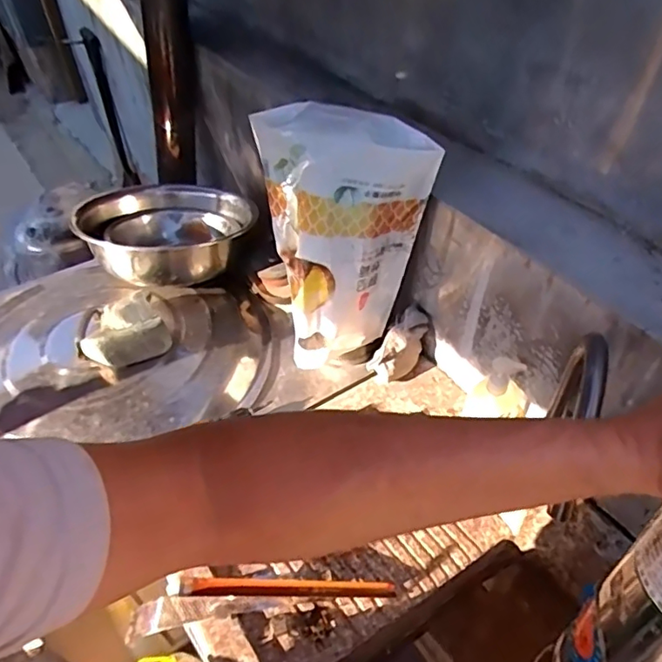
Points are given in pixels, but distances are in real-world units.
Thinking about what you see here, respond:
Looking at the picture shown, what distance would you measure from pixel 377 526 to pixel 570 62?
634mm

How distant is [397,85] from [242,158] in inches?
15.19

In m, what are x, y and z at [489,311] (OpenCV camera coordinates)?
(0.225, -0.027, 0.775)

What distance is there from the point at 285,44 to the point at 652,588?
1.112 meters

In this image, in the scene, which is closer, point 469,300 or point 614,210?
point 614,210

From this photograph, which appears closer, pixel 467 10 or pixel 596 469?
pixel 596 469

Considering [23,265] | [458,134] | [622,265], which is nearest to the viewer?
[622,265]

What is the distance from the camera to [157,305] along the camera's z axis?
3.297ft

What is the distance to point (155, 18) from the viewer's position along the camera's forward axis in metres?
1.250

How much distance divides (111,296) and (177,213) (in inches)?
9.72

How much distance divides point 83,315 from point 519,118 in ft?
2.436

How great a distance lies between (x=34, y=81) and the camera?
6.930 feet

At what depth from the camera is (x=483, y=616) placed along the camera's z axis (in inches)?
34.79

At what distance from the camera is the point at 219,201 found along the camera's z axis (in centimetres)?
113.1

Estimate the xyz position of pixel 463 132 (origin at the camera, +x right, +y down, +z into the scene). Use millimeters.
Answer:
(203, -301, 846)

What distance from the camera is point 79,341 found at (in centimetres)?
88.8

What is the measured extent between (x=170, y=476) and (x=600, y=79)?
0.660 meters

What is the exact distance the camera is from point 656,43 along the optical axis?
58.5 cm

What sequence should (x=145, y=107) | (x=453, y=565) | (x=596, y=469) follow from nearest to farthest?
(x=596, y=469) < (x=453, y=565) < (x=145, y=107)

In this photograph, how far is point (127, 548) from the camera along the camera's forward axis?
9.94 inches

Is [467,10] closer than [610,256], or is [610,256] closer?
[610,256]

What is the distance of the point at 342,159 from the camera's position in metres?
0.705

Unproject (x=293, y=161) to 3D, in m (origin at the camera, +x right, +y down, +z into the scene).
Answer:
(-0.045, -0.214, 0.717)
